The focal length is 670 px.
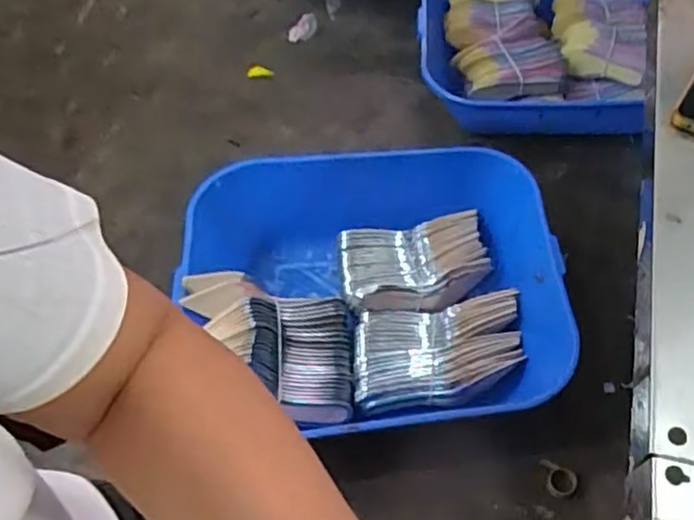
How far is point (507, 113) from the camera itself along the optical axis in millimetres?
1297

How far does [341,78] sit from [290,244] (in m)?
0.544

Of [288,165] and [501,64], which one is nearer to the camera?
[288,165]

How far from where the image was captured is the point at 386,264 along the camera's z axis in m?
1.234

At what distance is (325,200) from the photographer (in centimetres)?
128.7

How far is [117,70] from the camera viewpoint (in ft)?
5.550

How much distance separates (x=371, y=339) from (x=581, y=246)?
1.721 feet

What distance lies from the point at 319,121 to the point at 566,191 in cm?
57.1

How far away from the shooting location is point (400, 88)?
5.219 feet

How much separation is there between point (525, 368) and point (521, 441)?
0.127 m

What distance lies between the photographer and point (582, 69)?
4.718 feet

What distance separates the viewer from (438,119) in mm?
1533

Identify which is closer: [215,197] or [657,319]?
[657,319]

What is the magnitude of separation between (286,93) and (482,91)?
1.540 ft

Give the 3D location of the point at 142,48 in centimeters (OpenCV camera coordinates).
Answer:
(-43.9, -47.6, 165.9)

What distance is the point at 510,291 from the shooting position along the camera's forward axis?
1.139 m

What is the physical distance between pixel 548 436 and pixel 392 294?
35.6 centimetres

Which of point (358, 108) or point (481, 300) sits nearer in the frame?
point (481, 300)

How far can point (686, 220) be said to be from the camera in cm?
42.4

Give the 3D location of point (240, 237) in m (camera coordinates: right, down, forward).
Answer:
(-0.178, -0.039, 1.273)

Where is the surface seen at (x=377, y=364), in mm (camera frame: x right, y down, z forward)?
(55, 169, 1100)

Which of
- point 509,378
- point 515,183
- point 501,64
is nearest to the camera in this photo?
point 509,378

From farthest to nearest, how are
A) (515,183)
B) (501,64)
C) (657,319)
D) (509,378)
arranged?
(501,64)
(515,183)
(509,378)
(657,319)
